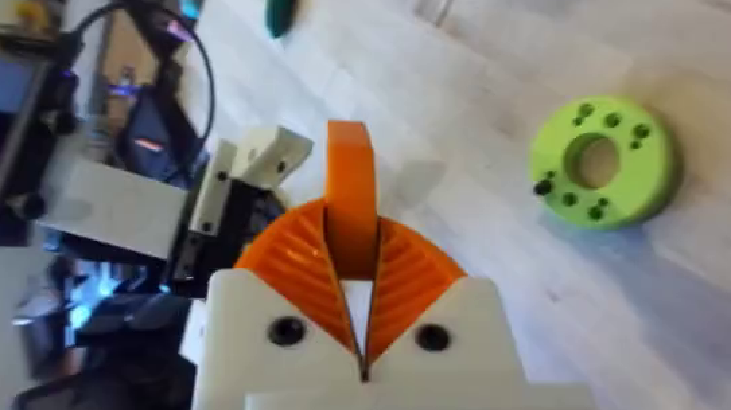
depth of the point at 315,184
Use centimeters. 58.4 cm
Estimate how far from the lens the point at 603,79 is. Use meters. 0.338 m
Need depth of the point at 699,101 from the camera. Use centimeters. 29.3 cm
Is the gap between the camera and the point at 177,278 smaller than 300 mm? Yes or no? no
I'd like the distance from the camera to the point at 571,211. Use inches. 12.8 in
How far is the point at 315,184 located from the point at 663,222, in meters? 0.372 m
